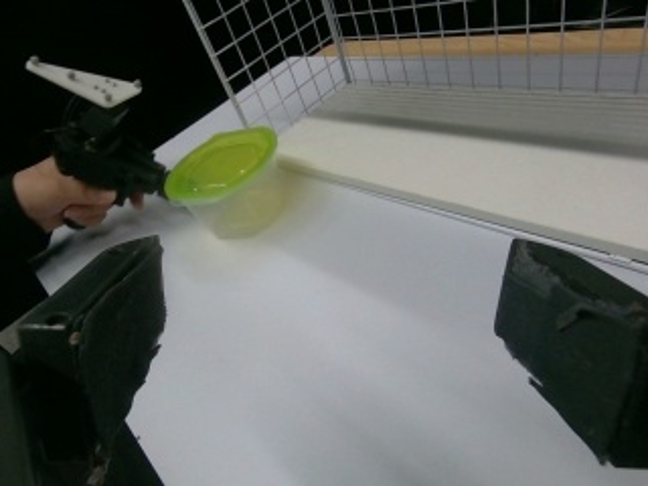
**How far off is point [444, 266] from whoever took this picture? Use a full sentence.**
The camera is separated from point [444, 266] by 11.6 inches.

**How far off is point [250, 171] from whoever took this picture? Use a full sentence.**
The camera is separated from point [250, 171] by 14.0 inches.

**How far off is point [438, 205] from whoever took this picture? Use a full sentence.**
The camera is separated from point [438, 205] by 13.0 inches.

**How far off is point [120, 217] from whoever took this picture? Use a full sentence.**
The camera is separated from point [120, 217] by 19.5 inches.

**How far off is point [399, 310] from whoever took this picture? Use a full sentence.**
The camera is separated from point [399, 310] by 11.0 inches.

